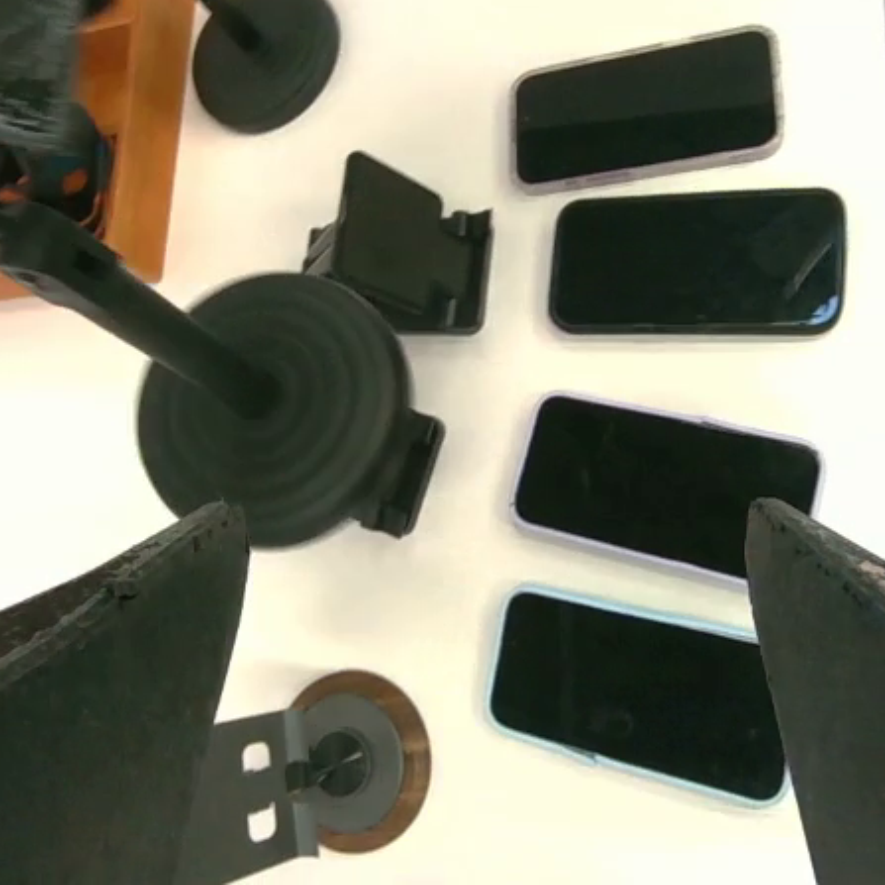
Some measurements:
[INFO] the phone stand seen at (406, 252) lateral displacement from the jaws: Left: 1.9 inches
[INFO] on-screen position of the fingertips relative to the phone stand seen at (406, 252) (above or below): Below
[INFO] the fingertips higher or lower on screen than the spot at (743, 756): Higher
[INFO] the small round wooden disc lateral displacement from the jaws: Left: 3.2 inches
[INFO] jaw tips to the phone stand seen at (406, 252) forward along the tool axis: 10.7 inches
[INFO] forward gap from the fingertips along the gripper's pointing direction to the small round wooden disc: 4.1 inches
